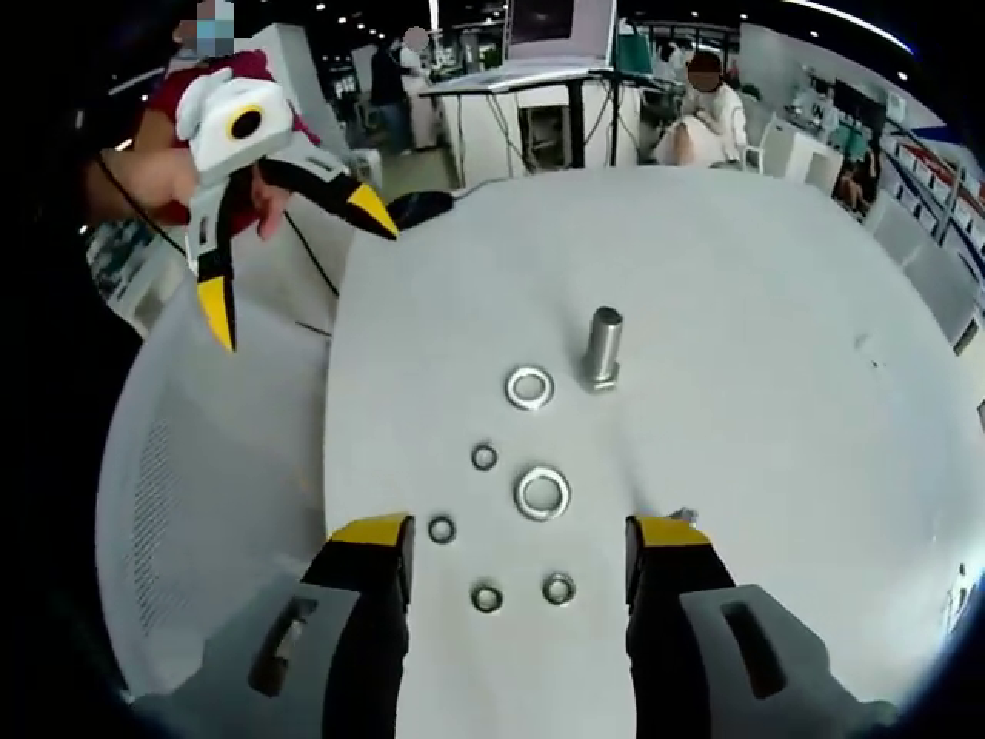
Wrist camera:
Q: What's the actual width across one of the washers, in centimetres? Return JSON.
A: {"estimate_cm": 3.5}
Q: what is distance of the washers to the camera
Answer in centimetres. Return JSON.
A: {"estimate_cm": 19.6}
